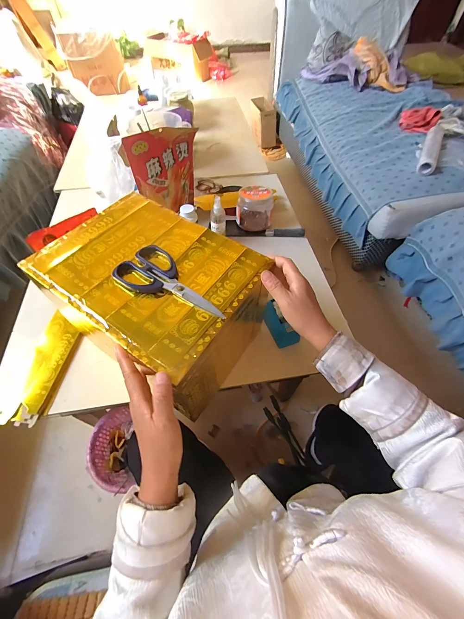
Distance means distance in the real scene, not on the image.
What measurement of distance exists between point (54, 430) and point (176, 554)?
915 millimetres

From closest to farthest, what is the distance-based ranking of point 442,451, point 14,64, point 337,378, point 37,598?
point 442,451 → point 337,378 → point 37,598 → point 14,64

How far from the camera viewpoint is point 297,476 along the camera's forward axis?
0.53m

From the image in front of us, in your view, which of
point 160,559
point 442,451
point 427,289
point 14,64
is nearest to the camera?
point 160,559

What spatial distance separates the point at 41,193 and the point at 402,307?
2026mm

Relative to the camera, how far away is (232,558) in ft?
0.97

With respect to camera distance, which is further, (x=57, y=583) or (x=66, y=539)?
(x=66, y=539)

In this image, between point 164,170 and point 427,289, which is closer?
point 164,170

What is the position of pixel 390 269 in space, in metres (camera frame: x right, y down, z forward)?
(0.792, -0.198, 1.318)

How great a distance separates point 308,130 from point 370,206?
754 millimetres

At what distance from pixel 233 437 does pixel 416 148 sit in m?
1.51

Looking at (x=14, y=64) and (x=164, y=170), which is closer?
(x=164, y=170)

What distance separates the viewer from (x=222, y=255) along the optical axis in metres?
0.44

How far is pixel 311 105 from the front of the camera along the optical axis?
1.60 metres

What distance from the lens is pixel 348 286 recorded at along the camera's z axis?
147.0 centimetres

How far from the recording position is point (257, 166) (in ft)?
3.54

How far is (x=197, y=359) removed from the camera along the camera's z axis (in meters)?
0.34

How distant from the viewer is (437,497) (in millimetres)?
256

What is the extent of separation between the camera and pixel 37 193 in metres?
1.44

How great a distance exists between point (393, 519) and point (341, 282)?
136.6 centimetres

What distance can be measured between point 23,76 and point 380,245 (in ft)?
8.51

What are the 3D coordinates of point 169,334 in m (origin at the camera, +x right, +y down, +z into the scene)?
(-0.086, 0.034, 0.359)

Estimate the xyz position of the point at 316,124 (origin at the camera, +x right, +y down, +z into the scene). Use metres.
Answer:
(0.479, -1.044, 1.485)
